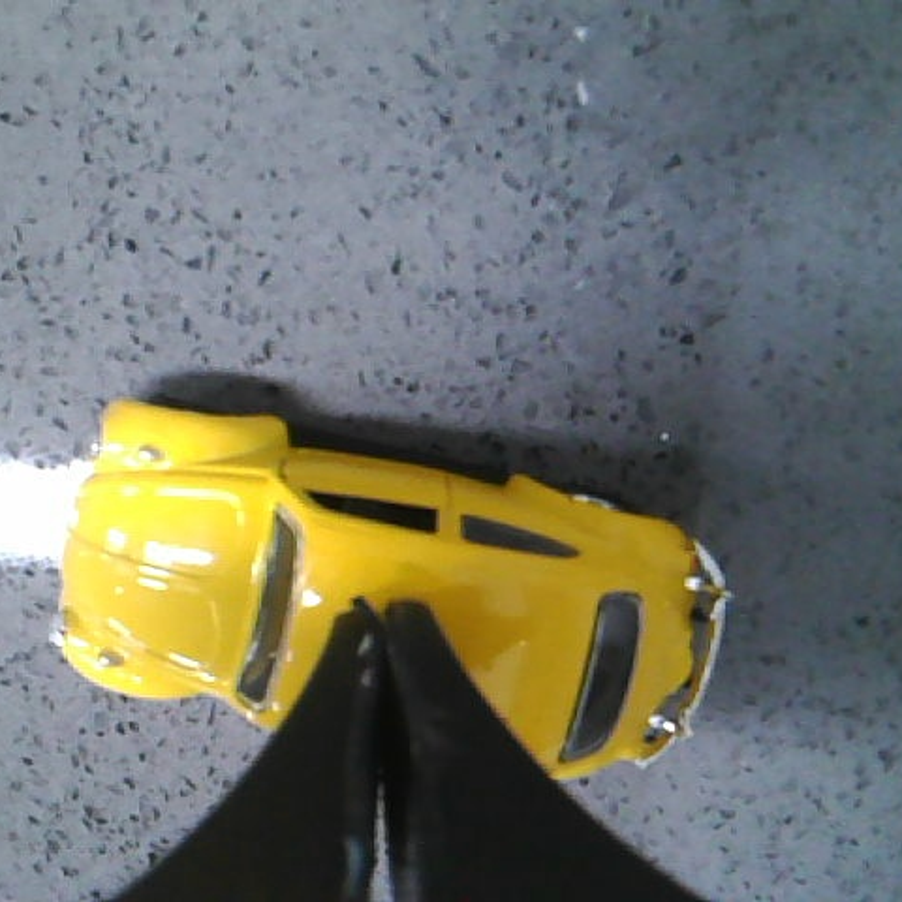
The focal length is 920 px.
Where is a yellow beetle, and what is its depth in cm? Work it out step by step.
Pixel: (222, 540)
Edge pixels: (72, 525), (709, 674)
Span in pixels = sqrt((709 - 72)^2 + (674 - 525)^2) = 654 px
Real span: about 10.1 cm
Depth = focal length * real span / span in pixels = 920 * 10.1 / 654 = 14.2 cm
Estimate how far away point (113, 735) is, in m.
0.169
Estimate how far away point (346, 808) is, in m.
0.074
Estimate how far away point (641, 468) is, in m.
0.163
